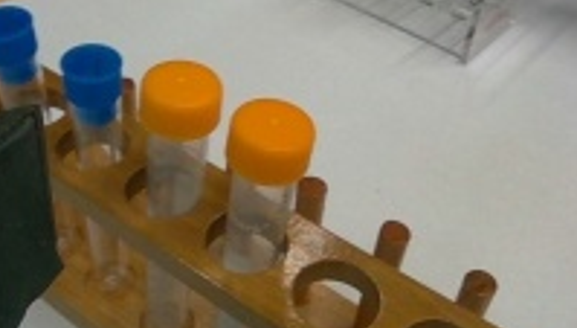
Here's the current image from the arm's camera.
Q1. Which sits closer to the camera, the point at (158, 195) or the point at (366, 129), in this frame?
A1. the point at (158, 195)

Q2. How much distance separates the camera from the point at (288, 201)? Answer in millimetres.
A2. 161 mm

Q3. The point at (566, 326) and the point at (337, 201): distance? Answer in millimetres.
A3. 112 mm

